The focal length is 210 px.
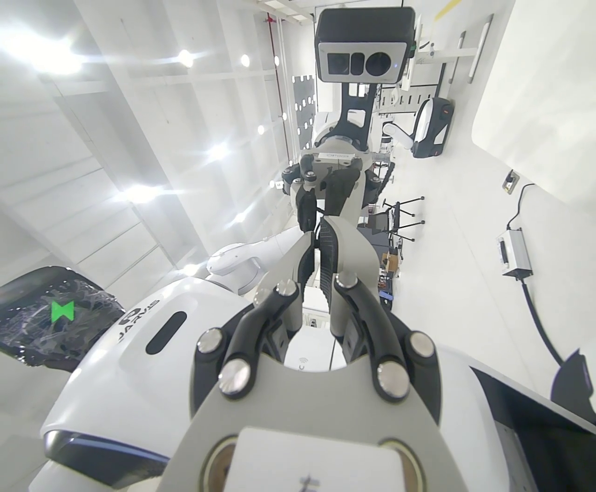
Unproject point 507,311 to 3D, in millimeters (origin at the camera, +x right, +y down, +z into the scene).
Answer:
(1135, 486, 1230)

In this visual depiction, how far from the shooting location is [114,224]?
3306mm

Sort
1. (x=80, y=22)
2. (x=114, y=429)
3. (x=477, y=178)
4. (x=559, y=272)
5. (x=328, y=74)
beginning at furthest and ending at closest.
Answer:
(x=80, y=22) → (x=477, y=178) → (x=559, y=272) → (x=114, y=429) → (x=328, y=74)

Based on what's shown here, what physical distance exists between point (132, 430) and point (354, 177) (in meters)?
0.41

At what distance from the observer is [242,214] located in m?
5.35

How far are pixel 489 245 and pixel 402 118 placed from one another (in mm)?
2656

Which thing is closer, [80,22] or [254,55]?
[80,22]

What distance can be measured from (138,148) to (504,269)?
485.2 centimetres

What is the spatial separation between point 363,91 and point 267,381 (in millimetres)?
251

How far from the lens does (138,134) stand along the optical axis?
3.31m

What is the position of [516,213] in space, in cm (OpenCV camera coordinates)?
(121.3, -10.1, 125.9)

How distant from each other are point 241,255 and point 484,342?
1729mm

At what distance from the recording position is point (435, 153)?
264.9 cm

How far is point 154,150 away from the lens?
346.9 centimetres

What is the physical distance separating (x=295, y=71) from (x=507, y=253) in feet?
24.50

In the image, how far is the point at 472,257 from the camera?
65.68 inches

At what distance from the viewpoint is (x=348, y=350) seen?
0.09 metres

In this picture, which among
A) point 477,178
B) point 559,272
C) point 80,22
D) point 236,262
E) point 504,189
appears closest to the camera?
point 236,262

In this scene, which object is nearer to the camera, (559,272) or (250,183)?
(559,272)

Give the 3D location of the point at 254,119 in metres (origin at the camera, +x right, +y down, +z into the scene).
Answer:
(-1.585, -2.856, 5.351)

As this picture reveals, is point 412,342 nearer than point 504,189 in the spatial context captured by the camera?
Yes

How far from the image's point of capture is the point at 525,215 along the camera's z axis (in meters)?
1.19

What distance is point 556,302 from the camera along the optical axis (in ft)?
3.08
